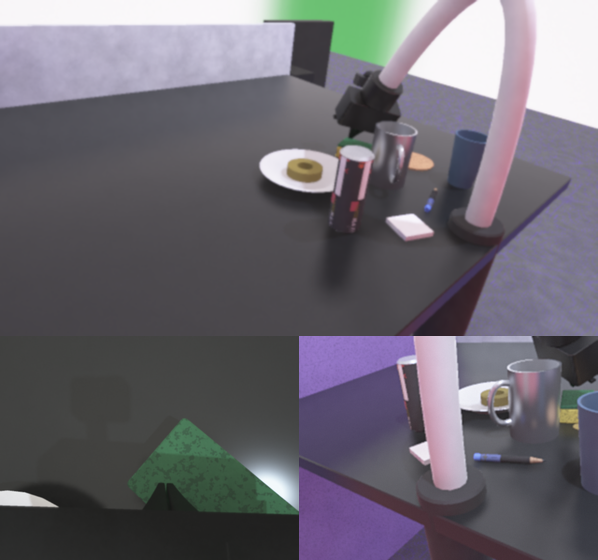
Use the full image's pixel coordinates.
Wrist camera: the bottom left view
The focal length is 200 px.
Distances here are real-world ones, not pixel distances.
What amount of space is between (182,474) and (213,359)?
0.295 ft

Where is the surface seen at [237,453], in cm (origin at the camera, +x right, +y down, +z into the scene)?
(6.3, 0.4, 14.5)

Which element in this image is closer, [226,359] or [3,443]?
[226,359]

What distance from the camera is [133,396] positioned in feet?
0.528

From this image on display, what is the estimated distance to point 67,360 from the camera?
17.3cm

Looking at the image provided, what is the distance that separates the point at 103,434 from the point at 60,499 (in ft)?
0.221

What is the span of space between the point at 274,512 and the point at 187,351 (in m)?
0.123

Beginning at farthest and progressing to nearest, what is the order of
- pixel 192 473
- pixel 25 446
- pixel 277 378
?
pixel 25 446, pixel 277 378, pixel 192 473

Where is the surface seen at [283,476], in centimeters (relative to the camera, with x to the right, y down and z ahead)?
(9.1, 2.0, 13.9)

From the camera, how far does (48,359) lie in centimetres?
17.7

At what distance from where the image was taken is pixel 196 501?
0.119 metres

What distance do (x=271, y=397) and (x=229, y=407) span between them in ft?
0.093

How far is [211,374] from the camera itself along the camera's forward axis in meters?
0.149

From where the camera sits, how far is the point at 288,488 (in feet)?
0.452

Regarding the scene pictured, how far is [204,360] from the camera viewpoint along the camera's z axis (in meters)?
0.150

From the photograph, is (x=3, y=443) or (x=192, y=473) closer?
(x=192, y=473)

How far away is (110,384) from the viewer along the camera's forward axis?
0.165m
